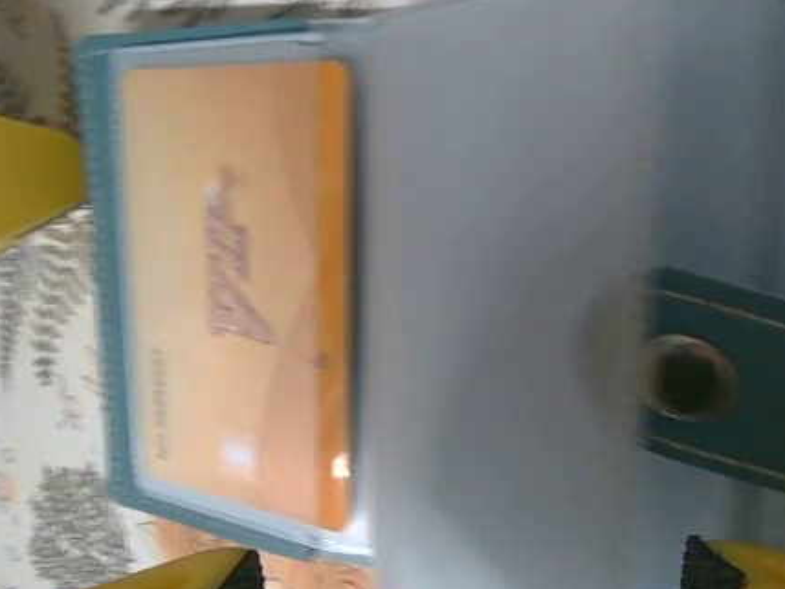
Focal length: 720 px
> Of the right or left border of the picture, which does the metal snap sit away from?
Left.
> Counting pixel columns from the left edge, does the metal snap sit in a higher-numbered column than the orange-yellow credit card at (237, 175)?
Yes.
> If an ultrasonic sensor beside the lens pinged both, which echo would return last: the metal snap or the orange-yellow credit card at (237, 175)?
The orange-yellow credit card.
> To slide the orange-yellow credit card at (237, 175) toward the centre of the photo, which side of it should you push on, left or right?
Left.
